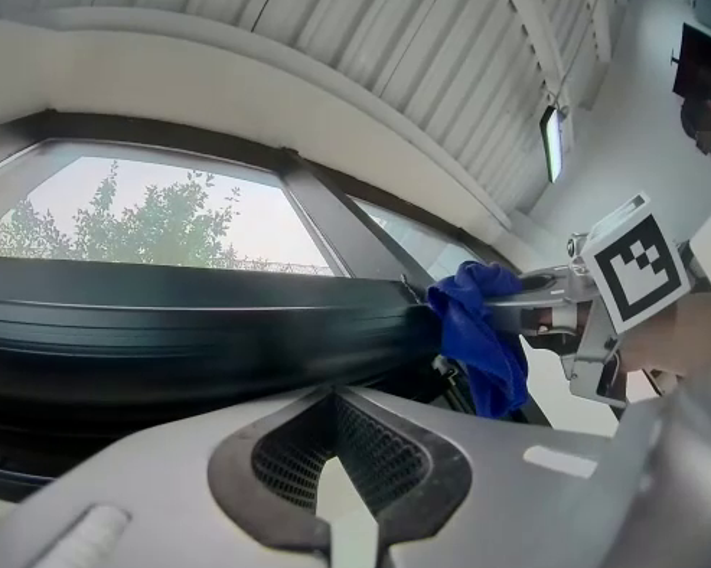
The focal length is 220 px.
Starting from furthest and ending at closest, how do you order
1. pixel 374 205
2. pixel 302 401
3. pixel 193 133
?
pixel 374 205 → pixel 193 133 → pixel 302 401

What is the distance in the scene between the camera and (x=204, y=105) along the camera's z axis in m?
0.512

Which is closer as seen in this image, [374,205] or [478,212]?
[374,205]

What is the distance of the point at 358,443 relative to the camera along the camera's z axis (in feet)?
0.279

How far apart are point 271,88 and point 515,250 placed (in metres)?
2.702

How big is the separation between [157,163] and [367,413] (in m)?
0.868

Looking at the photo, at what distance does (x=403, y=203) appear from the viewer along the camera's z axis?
1301mm

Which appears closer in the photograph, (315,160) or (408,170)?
(315,160)

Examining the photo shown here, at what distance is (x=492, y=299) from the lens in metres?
0.195

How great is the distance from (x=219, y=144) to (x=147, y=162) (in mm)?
259

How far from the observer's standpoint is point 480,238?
222.4 cm

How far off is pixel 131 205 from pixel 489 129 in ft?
7.839

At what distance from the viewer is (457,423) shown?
6.9cm

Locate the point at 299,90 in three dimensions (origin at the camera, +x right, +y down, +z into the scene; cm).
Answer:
(-19.1, -73.1, 63.8)

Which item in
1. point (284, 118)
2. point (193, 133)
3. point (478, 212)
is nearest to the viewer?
point (193, 133)

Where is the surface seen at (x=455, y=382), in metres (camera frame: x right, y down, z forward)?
(0.107, 0.104, 0.212)

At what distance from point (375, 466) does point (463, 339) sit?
0.458ft

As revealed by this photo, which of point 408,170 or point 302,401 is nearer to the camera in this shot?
point 302,401

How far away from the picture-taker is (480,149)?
165.2 cm

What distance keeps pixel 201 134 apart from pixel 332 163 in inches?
22.16

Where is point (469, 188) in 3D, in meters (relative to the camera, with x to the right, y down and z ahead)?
(0.923, -0.761, 1.592)

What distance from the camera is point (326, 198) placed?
0.508 metres

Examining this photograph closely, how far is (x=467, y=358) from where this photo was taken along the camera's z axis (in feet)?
0.585
